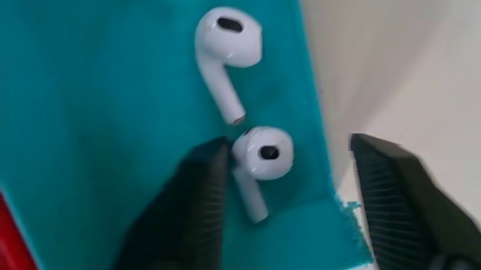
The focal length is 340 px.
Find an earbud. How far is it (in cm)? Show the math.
Location: (229, 39)
Endpoints: (228, 8), (228, 123)
Apparent span = 123 − 8 = 115 px
Physical span ≈ 3.6 cm
Distance from the camera = focal length × physical span / apparent span = 340 × 3.6 / 115 = 10.6 cm
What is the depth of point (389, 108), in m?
0.127
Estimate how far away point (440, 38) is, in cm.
12.5
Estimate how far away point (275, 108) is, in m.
0.115
